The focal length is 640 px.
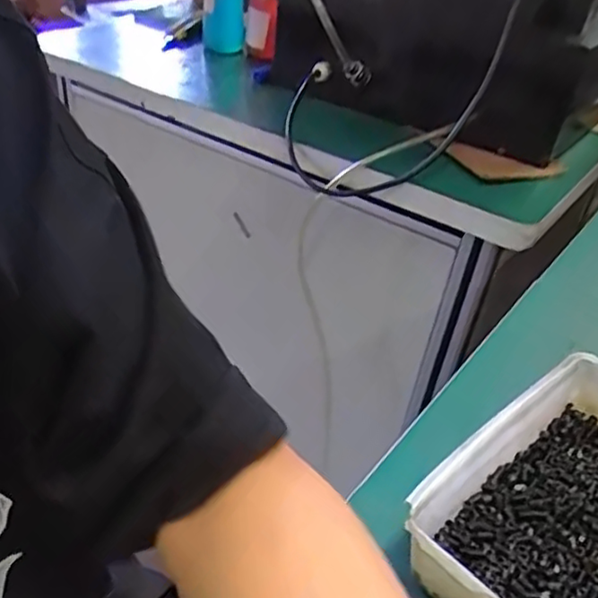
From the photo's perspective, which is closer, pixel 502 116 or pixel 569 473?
pixel 569 473

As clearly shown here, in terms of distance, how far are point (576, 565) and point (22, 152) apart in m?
0.329

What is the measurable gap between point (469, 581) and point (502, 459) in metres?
0.111

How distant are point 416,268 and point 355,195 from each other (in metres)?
0.118

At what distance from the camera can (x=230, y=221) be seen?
935 millimetres

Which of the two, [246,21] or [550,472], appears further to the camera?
[246,21]

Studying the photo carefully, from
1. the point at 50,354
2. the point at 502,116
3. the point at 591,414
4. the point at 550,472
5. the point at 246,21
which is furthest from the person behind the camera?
the point at 246,21

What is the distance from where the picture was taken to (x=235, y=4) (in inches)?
39.43

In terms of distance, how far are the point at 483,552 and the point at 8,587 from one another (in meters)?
0.238

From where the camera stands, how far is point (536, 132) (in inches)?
32.37

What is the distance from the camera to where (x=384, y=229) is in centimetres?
78.4

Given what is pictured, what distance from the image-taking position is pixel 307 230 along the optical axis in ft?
2.749

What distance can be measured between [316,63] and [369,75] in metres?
0.079

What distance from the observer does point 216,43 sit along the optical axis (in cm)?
102.3

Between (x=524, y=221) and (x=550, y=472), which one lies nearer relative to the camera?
(x=550, y=472)

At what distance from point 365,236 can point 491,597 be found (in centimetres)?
55.5

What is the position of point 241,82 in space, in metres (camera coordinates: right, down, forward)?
(-0.087, -0.319, 0.983)

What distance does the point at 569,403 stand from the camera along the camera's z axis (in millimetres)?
441

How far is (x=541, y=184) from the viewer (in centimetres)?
71.2

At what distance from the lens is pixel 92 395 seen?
20.9 cm

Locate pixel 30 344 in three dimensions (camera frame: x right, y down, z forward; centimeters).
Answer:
(-8.2, 1.4, 19.1)

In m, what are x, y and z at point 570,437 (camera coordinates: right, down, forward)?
(0.175, 0.090, 0.425)

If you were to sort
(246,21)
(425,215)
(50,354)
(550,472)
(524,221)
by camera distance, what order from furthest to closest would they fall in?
(246,21)
(425,215)
(524,221)
(550,472)
(50,354)
